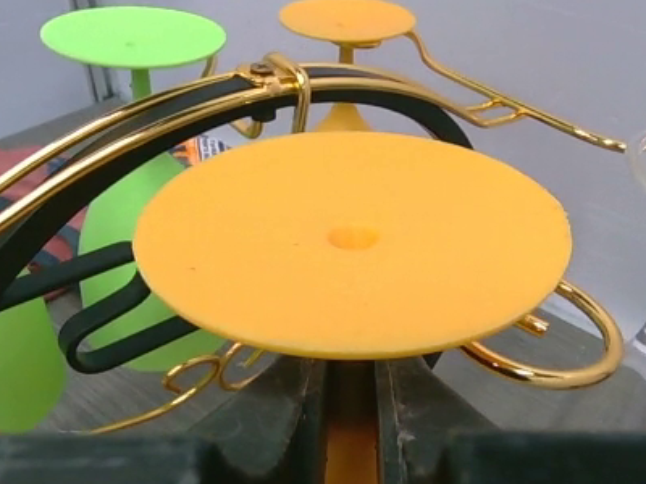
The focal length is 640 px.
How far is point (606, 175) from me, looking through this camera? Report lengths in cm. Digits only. 47.0
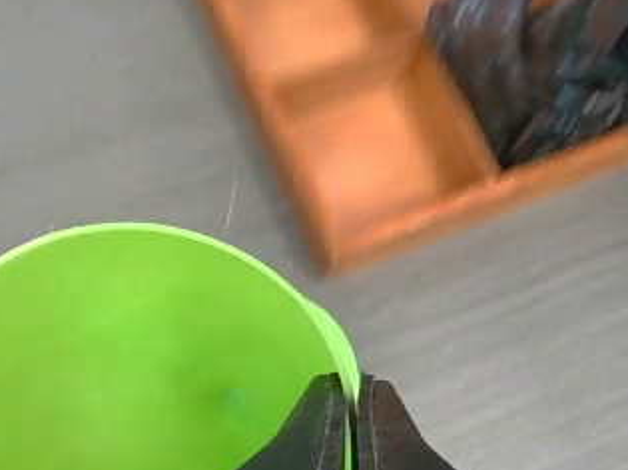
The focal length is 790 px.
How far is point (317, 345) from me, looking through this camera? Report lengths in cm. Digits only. 15.1
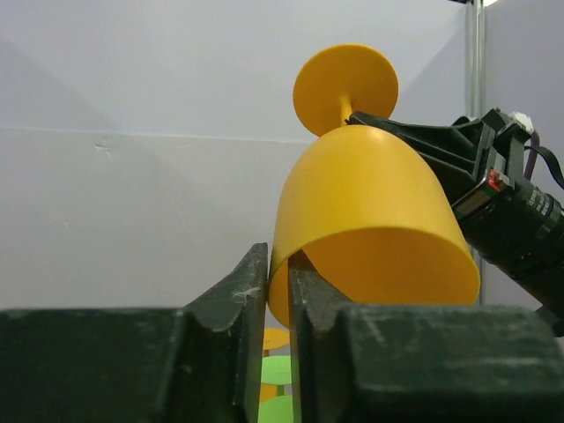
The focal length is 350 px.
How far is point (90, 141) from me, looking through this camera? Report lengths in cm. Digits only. 55.8
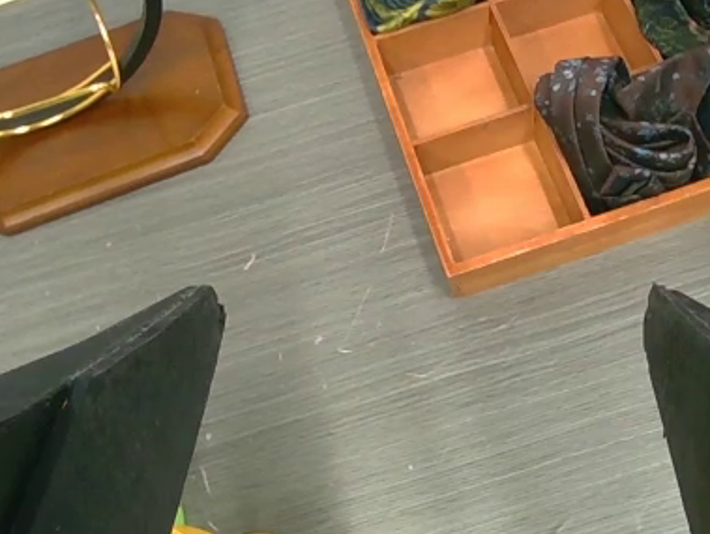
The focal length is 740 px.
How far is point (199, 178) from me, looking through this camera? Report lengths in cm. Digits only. 52.7
